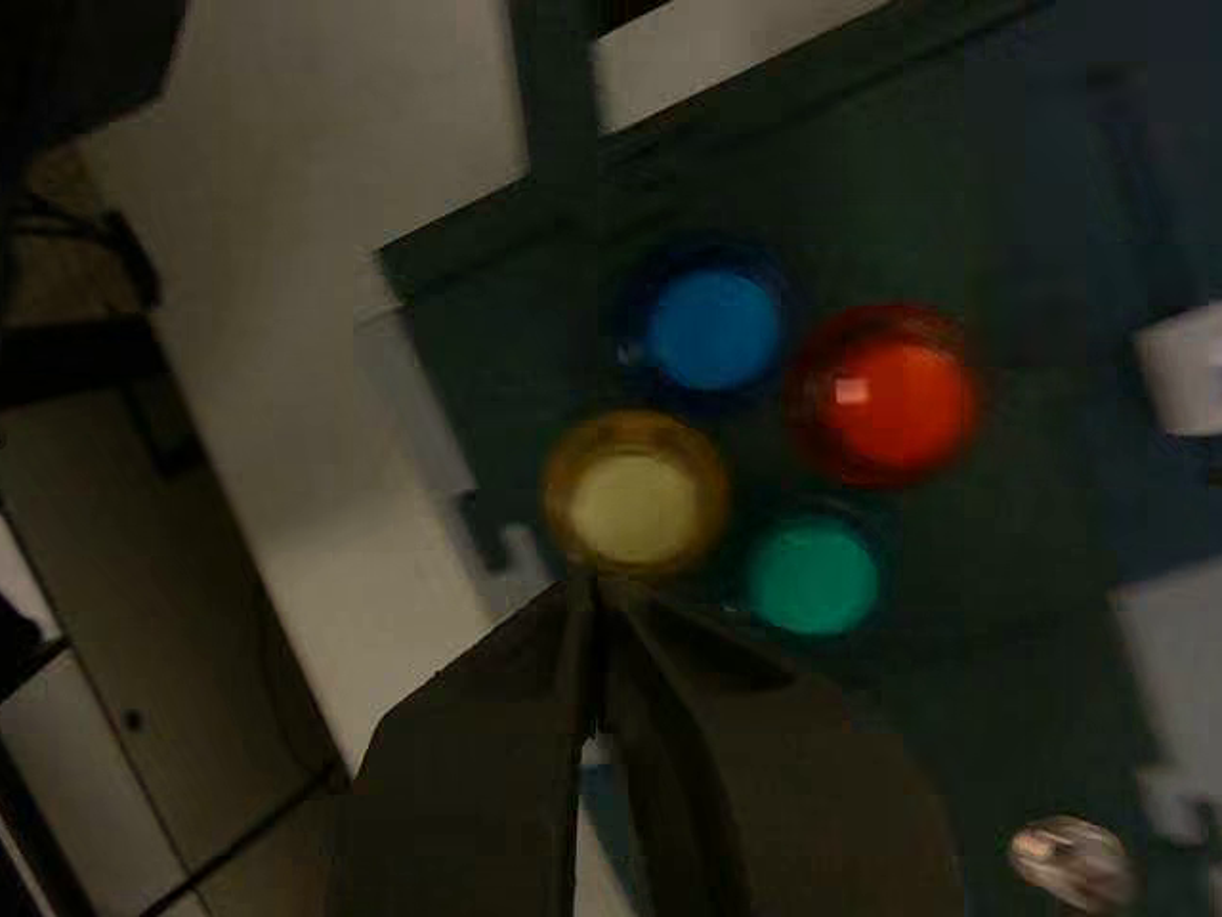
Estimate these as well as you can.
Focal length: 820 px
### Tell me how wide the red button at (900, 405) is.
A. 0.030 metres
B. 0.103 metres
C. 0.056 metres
A.

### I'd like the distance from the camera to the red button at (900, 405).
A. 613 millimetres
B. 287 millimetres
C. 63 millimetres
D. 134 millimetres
D.

